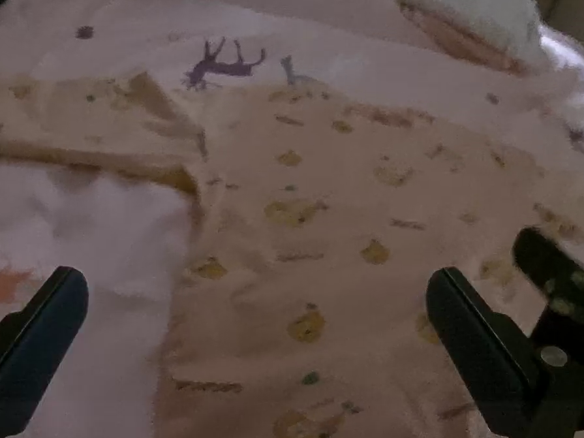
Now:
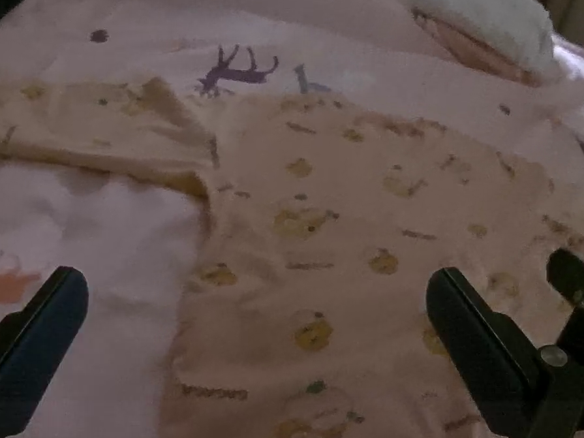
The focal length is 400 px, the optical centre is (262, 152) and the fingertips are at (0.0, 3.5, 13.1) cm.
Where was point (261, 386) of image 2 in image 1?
[255, 378]
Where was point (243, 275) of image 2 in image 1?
[234, 268]
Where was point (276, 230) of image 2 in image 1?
[267, 222]
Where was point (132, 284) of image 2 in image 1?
[127, 280]
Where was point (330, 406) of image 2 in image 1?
[325, 397]
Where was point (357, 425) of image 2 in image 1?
[353, 415]
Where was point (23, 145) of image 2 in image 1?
[12, 143]
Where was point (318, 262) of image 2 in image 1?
[310, 253]
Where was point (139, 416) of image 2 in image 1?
[136, 411]
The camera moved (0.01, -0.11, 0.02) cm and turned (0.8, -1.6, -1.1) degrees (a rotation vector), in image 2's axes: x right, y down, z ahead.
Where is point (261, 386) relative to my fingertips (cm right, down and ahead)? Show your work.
In image 1: (255, 378)
Lens distortion: too large to triangulate
Depth by eye ≈ 18.0 cm
Right of the camera ≈ -0.1 cm
Down from the camera ≈ 12.0 cm
Offset = (right, down, depth) - fingertips = (-0.1, 12.0, 18.0) - (0.0, 3.5, 13.1) = (-0.1, 8.5, 4.9) cm
If I closed now, would that point be between the fingertips? no
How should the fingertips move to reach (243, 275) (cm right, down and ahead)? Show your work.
In image 1: (234, 268)
Lens distortion: small
With the camera's turn undone = (234, 268) rotated by (-0.8, 1.6, 1.1) degrees = (243, 273)
Disparity in y = 273 - 275 = -2 px, too small to triangulate
Depth by eye ≈ 23.7 cm
Right of the camera ≈ -1.2 cm
Down from the camera ≈ 7.5 cm
Offset = (right, down, depth) - fingertips = (-1.2, 7.5, 23.7) - (0.0, 3.5, 13.1) = (-1.2, 4.0, 10.6) cm
If I closed now, would that point be between the fingertips? no
